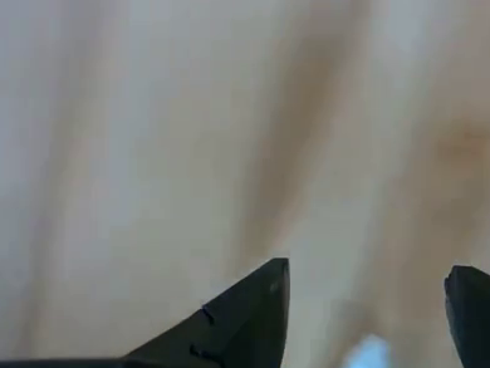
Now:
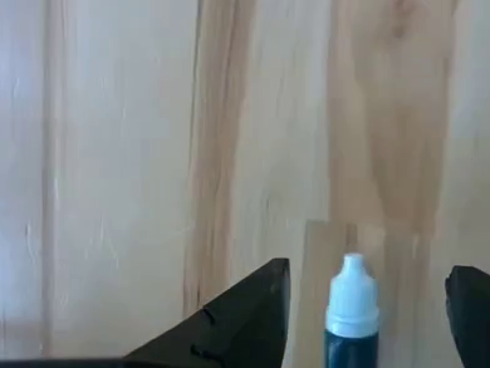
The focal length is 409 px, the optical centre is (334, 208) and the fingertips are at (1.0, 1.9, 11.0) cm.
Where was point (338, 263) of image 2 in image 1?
[359, 342]
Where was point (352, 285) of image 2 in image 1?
[370, 364]
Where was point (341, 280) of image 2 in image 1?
[360, 358]
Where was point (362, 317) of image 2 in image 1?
out of view
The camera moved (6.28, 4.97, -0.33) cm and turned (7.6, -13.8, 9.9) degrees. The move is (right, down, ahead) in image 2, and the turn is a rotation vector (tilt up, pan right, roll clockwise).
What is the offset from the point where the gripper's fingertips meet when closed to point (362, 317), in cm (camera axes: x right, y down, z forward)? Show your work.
Match in image 1: out of view, so can't triangulate
Estimated depth ≈ 13.2 cm
Right of the camera = (x − centre x) × depth / focal length = (362 − 334) × 13.2 / 409 = 0.9 cm
Down from the camera = (y − centre y) × depth / focal length = (317 − 208) × 13.2 / 409 = 3.5 cm
From the fingertips = (right, down, depth) − fingertips = (0.9, 3.5, 13.2) − (1.0, 1.9, 11.0) = (-0.1, 1.6, 2.2) cm
Between the fingers? no
